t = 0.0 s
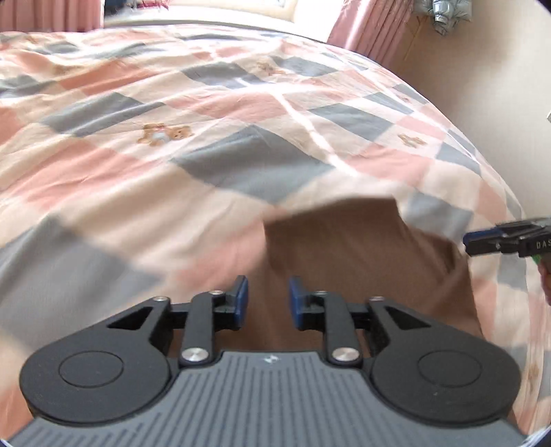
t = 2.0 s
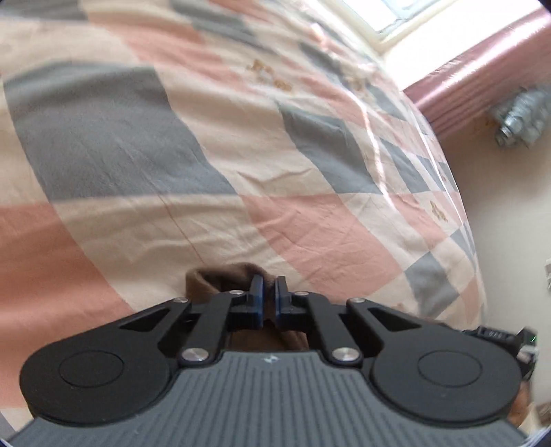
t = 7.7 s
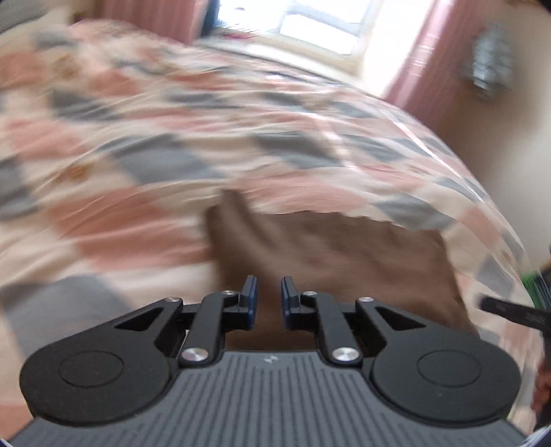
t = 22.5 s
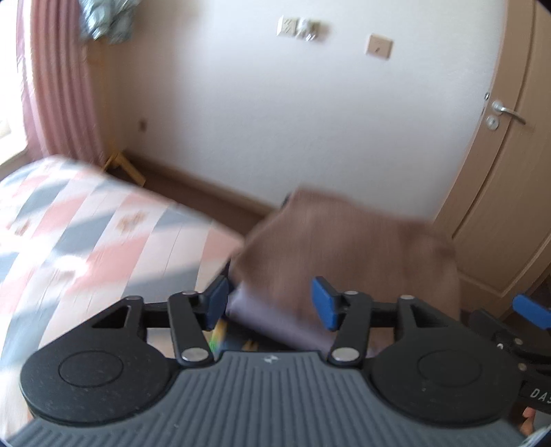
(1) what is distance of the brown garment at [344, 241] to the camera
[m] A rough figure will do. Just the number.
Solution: 0.24
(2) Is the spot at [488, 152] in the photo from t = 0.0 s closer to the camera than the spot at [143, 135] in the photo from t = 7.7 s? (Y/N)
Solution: N
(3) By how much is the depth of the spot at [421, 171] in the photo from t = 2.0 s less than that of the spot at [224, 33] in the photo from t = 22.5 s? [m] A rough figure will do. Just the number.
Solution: 0.45
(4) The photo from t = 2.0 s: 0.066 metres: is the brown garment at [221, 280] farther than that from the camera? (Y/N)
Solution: Y
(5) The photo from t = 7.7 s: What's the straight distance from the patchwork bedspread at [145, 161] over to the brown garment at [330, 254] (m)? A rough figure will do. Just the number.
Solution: 0.29
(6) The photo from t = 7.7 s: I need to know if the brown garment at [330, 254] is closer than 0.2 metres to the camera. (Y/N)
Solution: N
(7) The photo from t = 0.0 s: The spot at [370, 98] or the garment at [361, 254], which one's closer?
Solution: garment at [361, 254]
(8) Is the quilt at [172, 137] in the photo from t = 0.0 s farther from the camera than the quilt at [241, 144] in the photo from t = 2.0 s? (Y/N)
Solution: Y
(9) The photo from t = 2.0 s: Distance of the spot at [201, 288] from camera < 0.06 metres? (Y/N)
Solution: N
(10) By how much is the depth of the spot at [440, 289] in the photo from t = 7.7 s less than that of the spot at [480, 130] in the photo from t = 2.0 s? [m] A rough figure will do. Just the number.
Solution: 1.10
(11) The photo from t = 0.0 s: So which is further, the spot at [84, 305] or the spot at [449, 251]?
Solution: spot at [449, 251]
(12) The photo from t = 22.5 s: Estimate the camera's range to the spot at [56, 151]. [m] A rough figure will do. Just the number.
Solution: 1.15
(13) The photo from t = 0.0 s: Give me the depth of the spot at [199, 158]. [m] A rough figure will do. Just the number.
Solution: 0.29
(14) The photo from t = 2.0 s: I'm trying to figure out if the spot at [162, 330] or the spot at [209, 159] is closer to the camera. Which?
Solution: spot at [162, 330]
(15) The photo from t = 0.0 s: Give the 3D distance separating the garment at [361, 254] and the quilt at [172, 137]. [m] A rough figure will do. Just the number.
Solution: 0.27
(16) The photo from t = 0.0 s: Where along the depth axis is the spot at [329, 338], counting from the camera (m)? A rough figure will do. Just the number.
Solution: 0.07
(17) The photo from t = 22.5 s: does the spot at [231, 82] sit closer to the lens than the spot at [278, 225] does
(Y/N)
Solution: N
